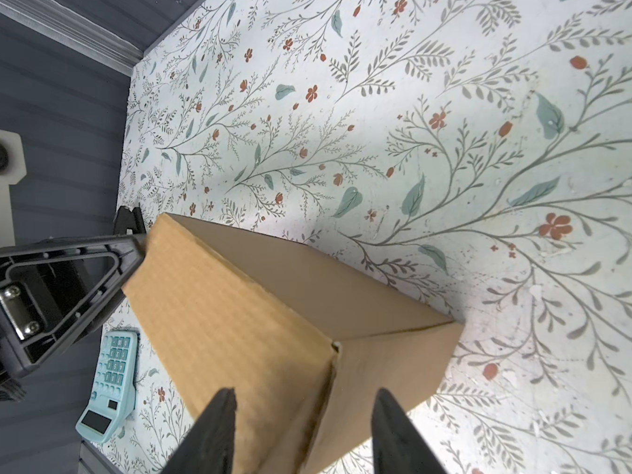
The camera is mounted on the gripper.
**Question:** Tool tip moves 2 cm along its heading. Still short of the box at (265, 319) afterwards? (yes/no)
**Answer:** Yes

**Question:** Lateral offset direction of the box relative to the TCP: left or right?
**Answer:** Left

